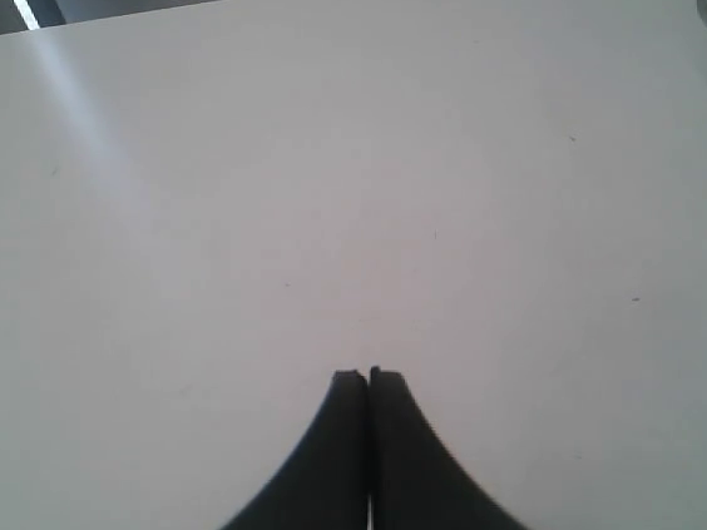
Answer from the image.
How far would I have to move to get from pixel x=79, y=62 to pixel x=104, y=74 in a straight line, in inches? Format: JSON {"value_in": 2.2}
I want to know how far pixel x=683, y=291 is from the camera. In inches, please. Format: JSON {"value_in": 11.4}
How far is pixel x=700, y=401 from me, looking through this camera, in inches? Format: JSON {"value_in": 9.8}
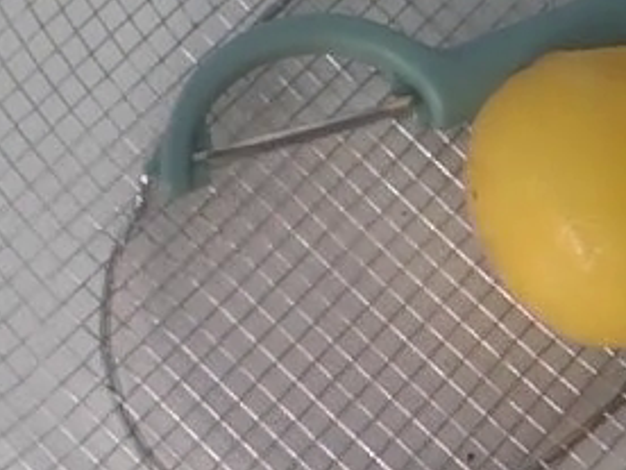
How far would I have to move to get from pixel x=110, y=414 to pixel x=82, y=448 in a straight line, in inches? Format: JSON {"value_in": 0.4}
I want to know how far pixel x=26, y=42 is from the camera. In inches, please. Format: JSON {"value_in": 10.1}
How far is pixel x=82, y=448 from me, looking through this camera, in inches? Format: JSON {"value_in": 10.0}
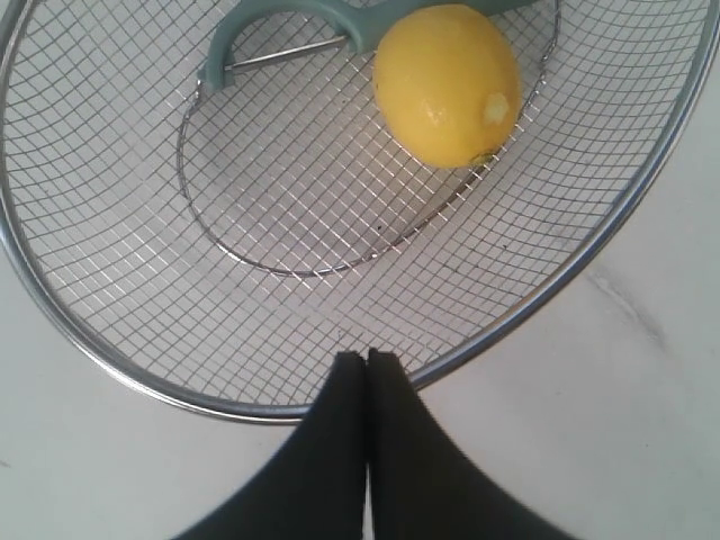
How far would I have to move to get from pixel x=241, y=92 to pixel x=689, y=101 in a straight line, in inches? Format: JSON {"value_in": 7.1}
I want to know how far pixel x=227, y=214 is from the camera. In inches, please. Format: JSON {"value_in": 9.6}
How far is pixel x=689, y=101 from me, looking through this camera, in inches? Format: JSON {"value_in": 8.4}
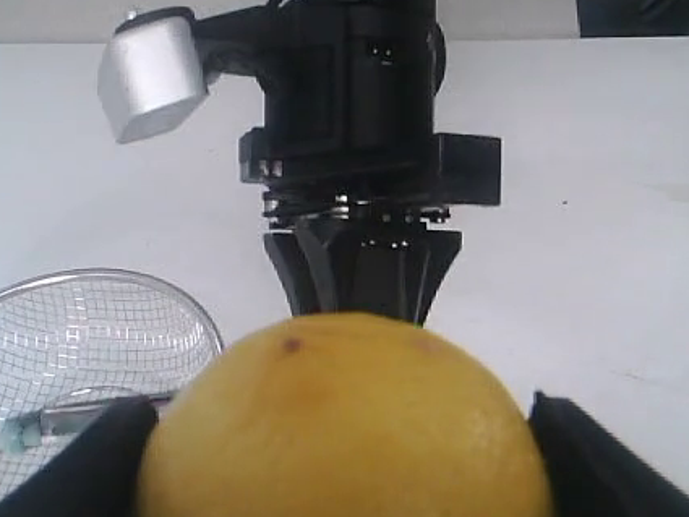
How far would I have to move to get from pixel x=42, y=250 to pixel x=172, y=234 in a straight line, in inches? Format: JSON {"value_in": 3.9}
I want to know how far pixel x=5, y=337 is from the camera. In inches, please. Format: JSON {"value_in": 18.4}
How far is pixel x=172, y=234 from me, looking through this camera, in inches? Format: JSON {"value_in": 23.1}
